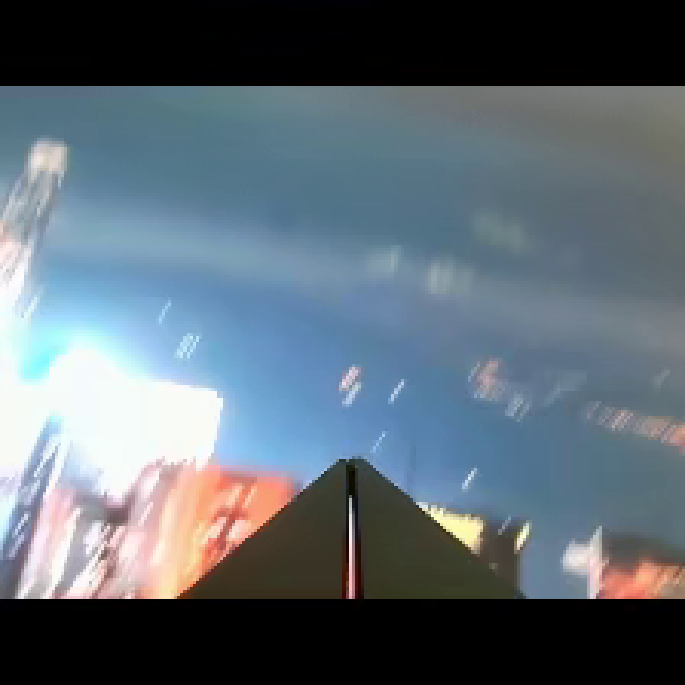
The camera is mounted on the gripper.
At what distance from the camera does point (499,536) appear? (in cm) No need to be exact. Answer: 41 cm
how far between point (499,536) and point (139,344)
(in cm) No need to be exact. Answer: 23 cm
distance camera point (175,120)
(in cm) No need to be exact. Answer: 47 cm
depth of point (145,154)
(in cm) No need to be exact. Answer: 46 cm
distance camera point (139,344)
(in cm) No need to be exact. Answer: 42 cm
